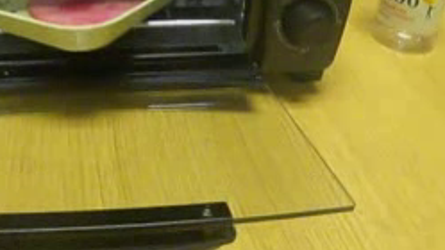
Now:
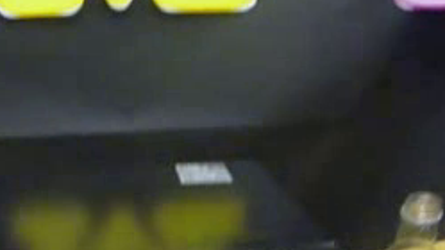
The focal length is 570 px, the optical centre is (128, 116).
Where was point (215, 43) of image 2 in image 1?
out of view
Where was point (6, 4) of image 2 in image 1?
out of view
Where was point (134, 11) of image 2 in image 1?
out of view
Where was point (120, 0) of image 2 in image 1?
out of view
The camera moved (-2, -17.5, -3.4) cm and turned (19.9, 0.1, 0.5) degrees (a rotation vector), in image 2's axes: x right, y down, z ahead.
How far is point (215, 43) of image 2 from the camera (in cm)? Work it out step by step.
In image 1: out of view, so can't triangulate
Depth ≈ 70.4 cm
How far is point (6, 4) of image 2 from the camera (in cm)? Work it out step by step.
In image 1: out of view, so can't triangulate
Depth ≈ 66.2 cm
